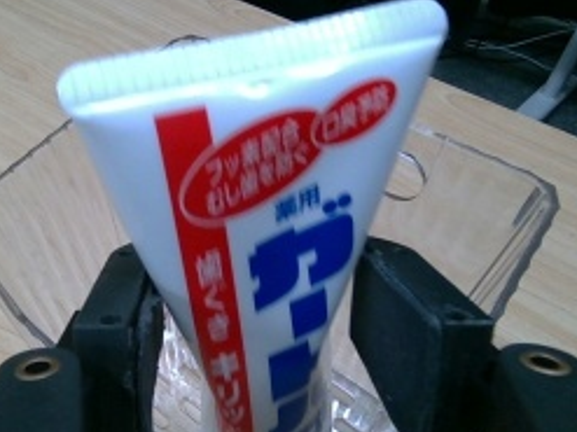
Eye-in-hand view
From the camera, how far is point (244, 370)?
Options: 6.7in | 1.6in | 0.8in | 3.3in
3.3in
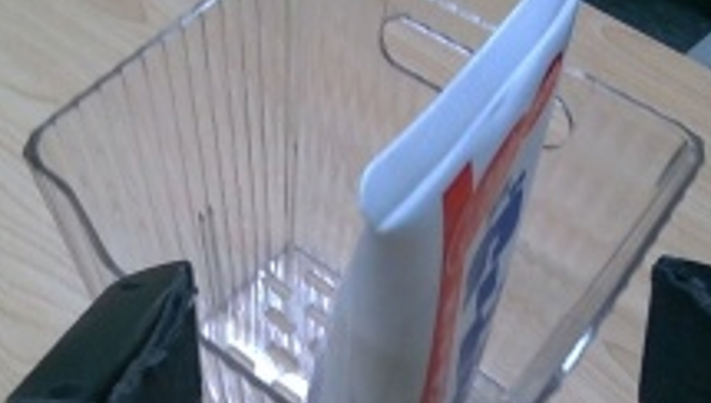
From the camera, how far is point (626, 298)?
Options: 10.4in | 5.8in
10.4in
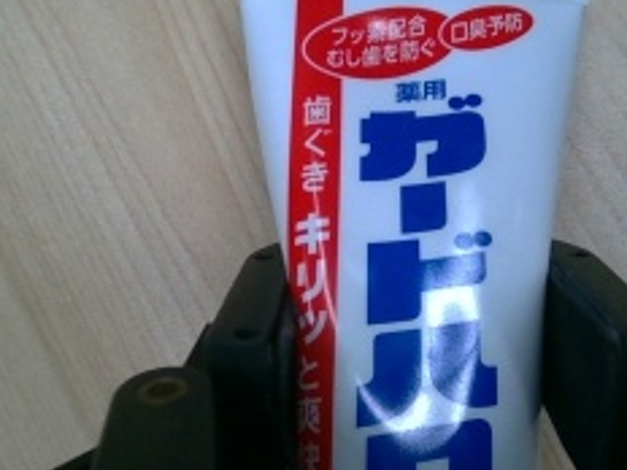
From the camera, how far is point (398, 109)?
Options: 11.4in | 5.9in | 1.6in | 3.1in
3.1in
